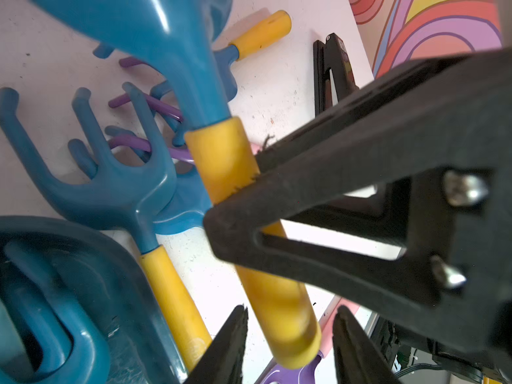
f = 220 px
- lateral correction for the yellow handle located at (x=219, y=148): left
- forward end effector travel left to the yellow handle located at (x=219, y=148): 0.008m
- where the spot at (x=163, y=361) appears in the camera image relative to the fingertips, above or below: below
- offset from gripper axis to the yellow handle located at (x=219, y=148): left: 0.023m, up: 0.068m
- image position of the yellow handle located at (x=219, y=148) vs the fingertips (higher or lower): higher
